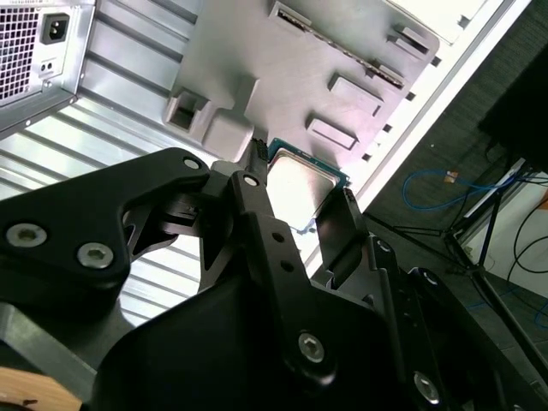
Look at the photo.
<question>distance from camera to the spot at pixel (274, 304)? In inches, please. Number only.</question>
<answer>2.7</answer>
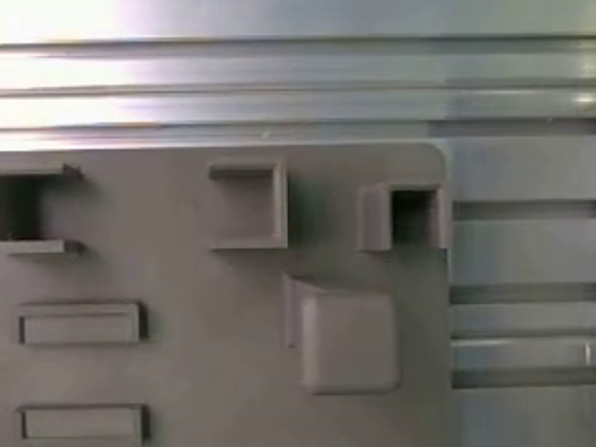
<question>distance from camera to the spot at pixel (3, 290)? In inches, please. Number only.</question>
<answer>14.5</answer>
